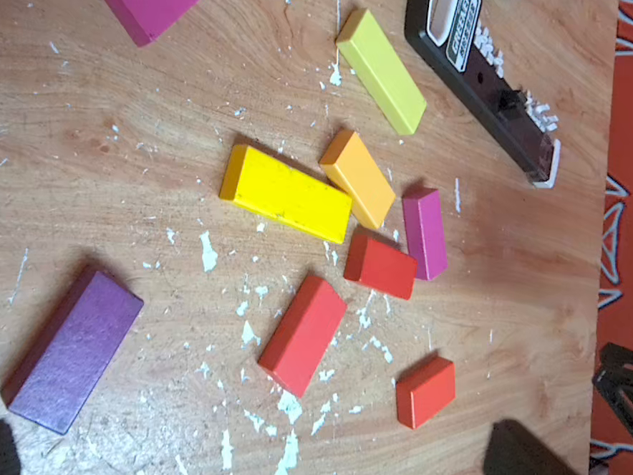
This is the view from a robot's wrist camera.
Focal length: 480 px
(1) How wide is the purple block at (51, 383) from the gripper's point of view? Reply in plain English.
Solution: Best guess: 0.031 meters.
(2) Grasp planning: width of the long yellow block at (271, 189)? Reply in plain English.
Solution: I'd put it at 0.030 meters.
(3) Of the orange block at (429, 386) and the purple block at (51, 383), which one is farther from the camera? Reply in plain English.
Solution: Probably the orange block.
